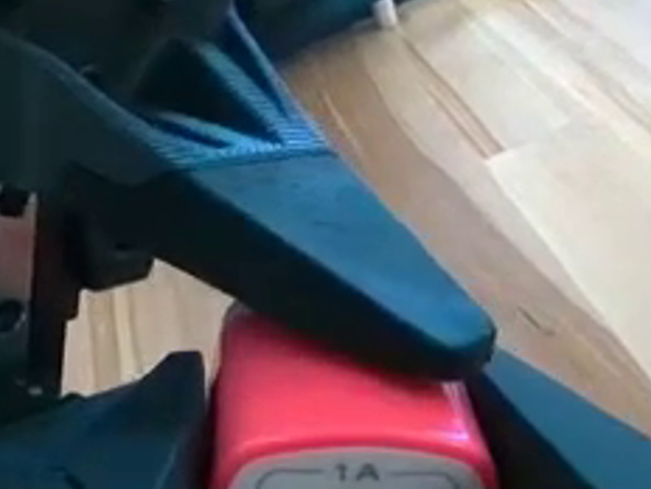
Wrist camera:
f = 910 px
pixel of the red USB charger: (349, 467)
